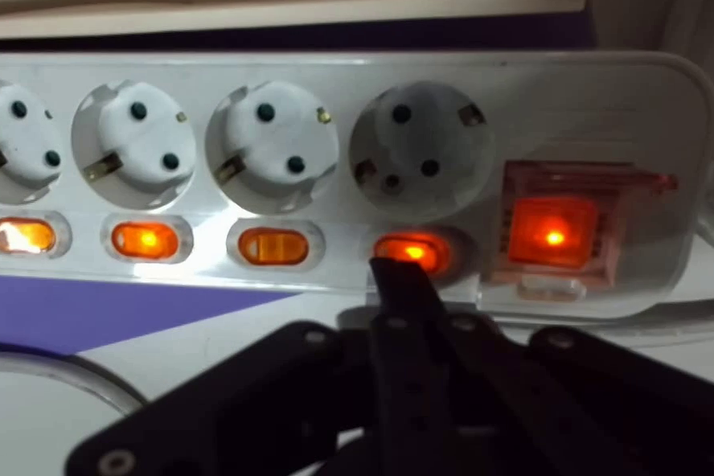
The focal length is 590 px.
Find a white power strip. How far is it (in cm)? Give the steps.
Pixel: (265, 169)
Edge pixels: (245, 55), (245, 286)
Size in the image = 286 - 55 = 231 px
Physical size ≈ 7.1 cm
Depth = focal length · physical size / size in the image = 590 · 7.1 / 231 = 18.1 cm
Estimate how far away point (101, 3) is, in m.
0.197
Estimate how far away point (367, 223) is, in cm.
17.4
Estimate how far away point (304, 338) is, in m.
0.119
